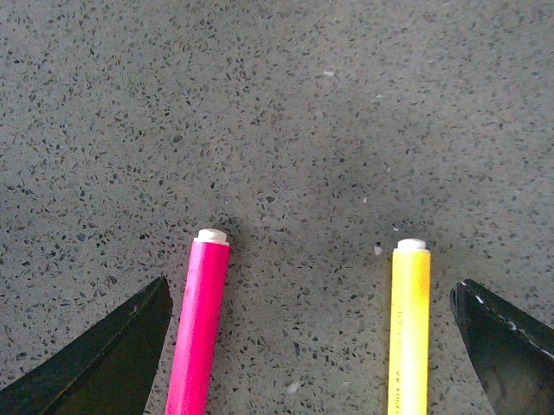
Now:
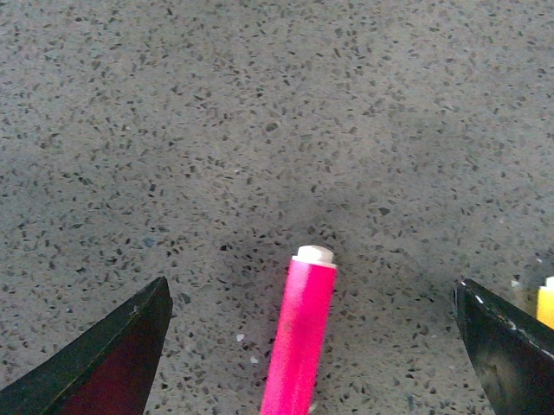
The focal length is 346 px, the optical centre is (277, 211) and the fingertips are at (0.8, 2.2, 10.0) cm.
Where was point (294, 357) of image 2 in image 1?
[196, 318]
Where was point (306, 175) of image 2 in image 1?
[207, 175]
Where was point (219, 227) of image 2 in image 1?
[138, 221]
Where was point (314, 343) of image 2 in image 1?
[213, 308]
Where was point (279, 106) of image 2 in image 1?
[183, 122]
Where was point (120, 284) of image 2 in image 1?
[59, 272]
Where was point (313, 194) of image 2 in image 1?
[213, 190]
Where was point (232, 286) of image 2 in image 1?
[150, 267]
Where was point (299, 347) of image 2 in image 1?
[201, 312]
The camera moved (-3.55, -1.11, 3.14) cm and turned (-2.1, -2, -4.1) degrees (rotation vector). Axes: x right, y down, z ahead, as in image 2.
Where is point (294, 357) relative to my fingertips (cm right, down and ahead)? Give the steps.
In image 1: (196, 318)
Lens distortion: small
Corrected for the turn = (196, 318) rotated by (2.1, 2, 4.1) degrees = (203, 298)
Shift in x = 203 - 294 = -91 px
Pixels from centre = 203 - 277 = -74 px
Depth = (focal length * move right - pixels from centre * move ahead) / shift = (346 * (-3.55) - (-74) * 3.14) / (-91) = (-1228.3 - (-232.36)) / (-91) = -995.94 / (-91) = 10.9 cm
Right of the camera = (x - centre x) * depth / focal length = (294 - 277) * 10.9 / 346 = 0.5 cm
Down from the camera = (y - centre y) * depth / focal length = (357 - 211) * 10.9 / 346 = 4.6 cm
From the fingertips = (right, down, depth) - fingertips = (0.5, 4.6, 10.9) - (0.8, 2.2, 10.0) = (-0.3, 2.4, 0.9) cm
Would closing now pinch that exact spot? no
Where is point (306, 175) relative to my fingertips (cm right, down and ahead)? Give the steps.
In image 1: (207, 175)
Lens distortion: small
Corrected for the turn = (207, 175) rotated by (2.1, 2, 4.1) degrees = (222, 158)
Shift in x = 222 - 306 = -84 px
Pixels from centre = 222 - 277 = -55 px
Depth = (focal length * move right - pixels from centre * move ahead) / shift = (346 * (-3.55) - (-55) * 3.14) / (-84) = (-1228.3 - (-172.7)) / (-84) = -1055.6 / (-84) = 12.6 cm
Right of the camera = (x - centre x) * depth / focal length = (306 - 277) * 12.6 / 346 = 1.1 cm
Down from the camera = (y - centre y) * depth / focal length = (175 - 211) * 12.6 / 346 = -1.3 cm
From the fingertips = (right, down, depth) - fingertips = (1.1, -1.3, 12.6) - (0.8, 2.2, 10.0) = (0.3, -3.5, 2.6) cm
Would closing now pinch that exact spot? no
